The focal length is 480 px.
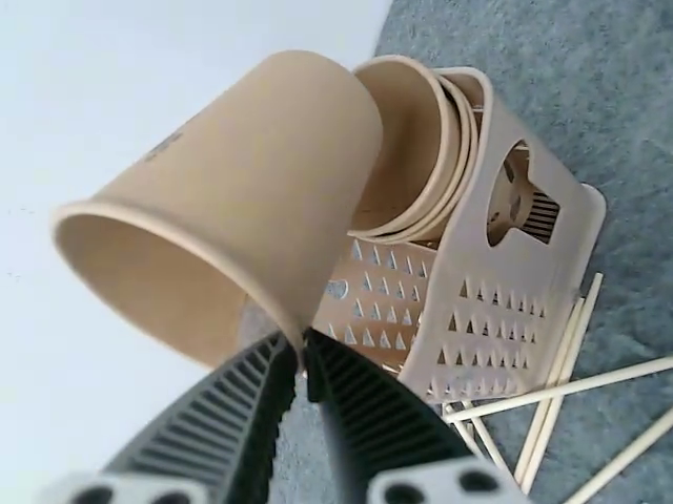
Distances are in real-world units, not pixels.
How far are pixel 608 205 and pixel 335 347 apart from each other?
221 millimetres

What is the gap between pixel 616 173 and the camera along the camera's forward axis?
0.267m

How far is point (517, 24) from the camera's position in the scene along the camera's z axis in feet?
1.009

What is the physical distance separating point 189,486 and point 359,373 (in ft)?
0.141

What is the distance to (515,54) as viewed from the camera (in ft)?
1.005

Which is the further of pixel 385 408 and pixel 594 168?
pixel 594 168

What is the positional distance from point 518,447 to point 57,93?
1.243 ft

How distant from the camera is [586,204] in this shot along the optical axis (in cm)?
26.3

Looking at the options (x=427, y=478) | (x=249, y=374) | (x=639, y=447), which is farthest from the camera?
(x=639, y=447)

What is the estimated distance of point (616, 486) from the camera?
24.9cm

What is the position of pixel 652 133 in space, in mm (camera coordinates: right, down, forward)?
(176, -63, 260)

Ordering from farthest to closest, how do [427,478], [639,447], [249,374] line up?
1. [639,447]
2. [249,374]
3. [427,478]

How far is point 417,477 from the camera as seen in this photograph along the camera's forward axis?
0.076 m

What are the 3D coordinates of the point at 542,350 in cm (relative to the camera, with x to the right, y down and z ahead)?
(12.0, 5.6, 26.9)

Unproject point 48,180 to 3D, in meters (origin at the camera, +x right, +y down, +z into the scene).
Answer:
(-0.206, -0.052, 0.356)

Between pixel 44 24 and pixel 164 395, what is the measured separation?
1.139ft

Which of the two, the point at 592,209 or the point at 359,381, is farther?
the point at 592,209

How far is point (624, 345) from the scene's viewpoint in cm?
25.5

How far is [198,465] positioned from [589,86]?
0.295 meters

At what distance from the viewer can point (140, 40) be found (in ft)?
1.156

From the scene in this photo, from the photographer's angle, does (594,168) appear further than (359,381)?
Yes

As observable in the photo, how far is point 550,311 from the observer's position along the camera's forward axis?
0.873ft

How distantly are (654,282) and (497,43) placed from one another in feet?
0.572
